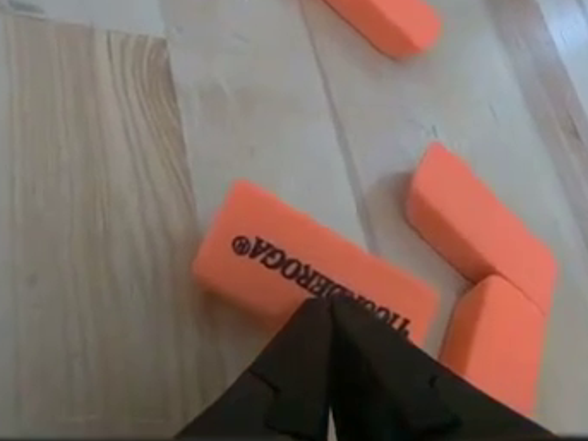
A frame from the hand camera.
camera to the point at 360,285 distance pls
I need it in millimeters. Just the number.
112
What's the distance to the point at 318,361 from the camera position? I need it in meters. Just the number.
0.078
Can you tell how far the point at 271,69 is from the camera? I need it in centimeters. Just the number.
14.4
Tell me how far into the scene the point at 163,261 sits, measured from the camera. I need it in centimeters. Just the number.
11.0
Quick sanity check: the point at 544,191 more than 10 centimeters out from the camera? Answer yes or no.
Yes.
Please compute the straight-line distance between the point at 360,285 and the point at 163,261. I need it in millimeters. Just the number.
40
